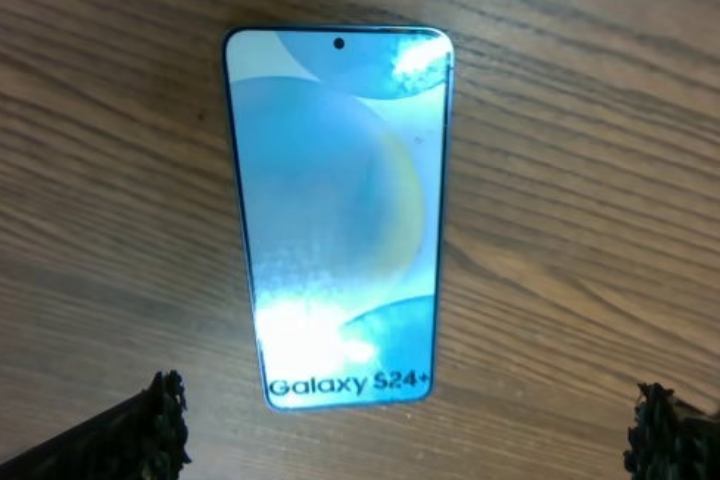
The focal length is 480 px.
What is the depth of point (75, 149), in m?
0.163
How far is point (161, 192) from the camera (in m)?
0.173
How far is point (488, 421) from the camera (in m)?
0.245
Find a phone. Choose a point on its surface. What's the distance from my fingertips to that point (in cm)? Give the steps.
Where the fingertips would meet: pixel (410, 414), depth: about 9.5 cm
Phone: pixel (340, 90), depth: about 15.9 cm
Forward = object depth - fingertip depth = 15.9 - 9.5 = 6.4 cm
Right of the fingertips: about -2.4 cm
Down from the fingertips: about -8.5 cm
Distance = sqrt(forward^2 + right^2 + down^2) = sqrt(6.4^2 + (-2.4)^2 + (-8.5)^2) = 10.9 cm
